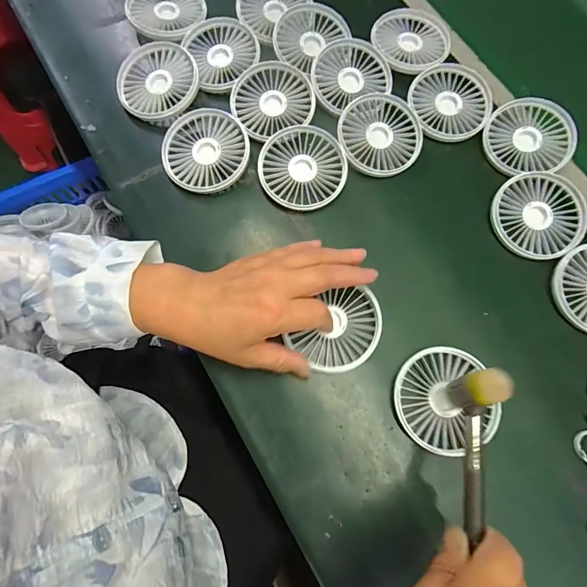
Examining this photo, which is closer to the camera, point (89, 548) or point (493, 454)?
point (89, 548)

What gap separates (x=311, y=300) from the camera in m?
0.293

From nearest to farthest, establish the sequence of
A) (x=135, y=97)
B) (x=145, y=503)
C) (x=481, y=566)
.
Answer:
1. (x=481, y=566)
2. (x=145, y=503)
3. (x=135, y=97)

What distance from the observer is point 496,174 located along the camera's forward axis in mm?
373

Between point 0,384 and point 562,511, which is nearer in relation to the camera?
point 0,384

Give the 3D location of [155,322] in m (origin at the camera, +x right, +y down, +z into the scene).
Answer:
(-0.104, 0.022, 0.277)

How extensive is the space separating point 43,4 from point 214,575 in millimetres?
647

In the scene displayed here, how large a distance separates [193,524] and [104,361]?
0.721 ft

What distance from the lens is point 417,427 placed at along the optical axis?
12.22 inches

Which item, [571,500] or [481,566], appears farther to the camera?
[571,500]

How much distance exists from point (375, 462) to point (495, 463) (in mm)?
101

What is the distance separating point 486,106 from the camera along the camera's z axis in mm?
391

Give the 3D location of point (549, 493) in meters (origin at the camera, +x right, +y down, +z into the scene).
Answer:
(0.209, 0.164, 0.302)

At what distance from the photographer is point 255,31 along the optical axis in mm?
412

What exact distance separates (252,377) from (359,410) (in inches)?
3.84

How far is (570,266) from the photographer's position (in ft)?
1.116

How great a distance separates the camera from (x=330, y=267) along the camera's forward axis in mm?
294

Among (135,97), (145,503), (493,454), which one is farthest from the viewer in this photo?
(135,97)

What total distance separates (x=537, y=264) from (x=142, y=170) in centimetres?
39.9

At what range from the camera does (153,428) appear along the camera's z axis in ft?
1.249

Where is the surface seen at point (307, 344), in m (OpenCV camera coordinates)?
(0.012, 0.045, 0.329)

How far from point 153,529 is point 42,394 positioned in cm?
12.7

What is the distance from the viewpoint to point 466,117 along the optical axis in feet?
1.276
